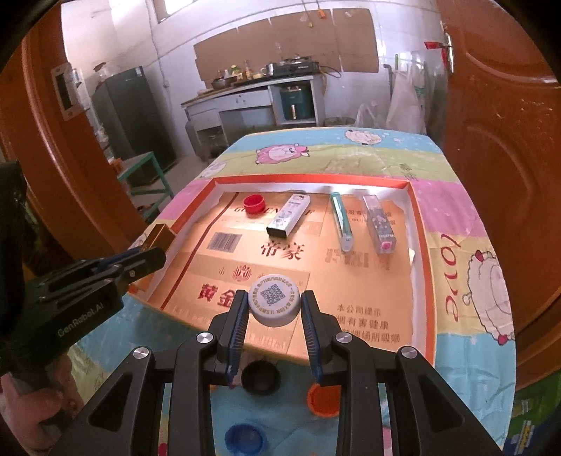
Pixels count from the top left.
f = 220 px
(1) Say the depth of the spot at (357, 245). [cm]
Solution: Around 22.2 centimeters.
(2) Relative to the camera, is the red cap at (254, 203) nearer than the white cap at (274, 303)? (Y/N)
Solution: N
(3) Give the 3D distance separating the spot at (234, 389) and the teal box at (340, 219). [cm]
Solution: Best guess: 19.5 centimeters.
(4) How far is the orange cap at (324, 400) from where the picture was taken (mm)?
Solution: Close to 122 millimeters.
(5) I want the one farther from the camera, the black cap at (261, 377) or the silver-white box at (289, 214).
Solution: The silver-white box is deeper.
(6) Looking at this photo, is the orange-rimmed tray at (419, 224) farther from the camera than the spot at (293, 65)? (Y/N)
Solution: N
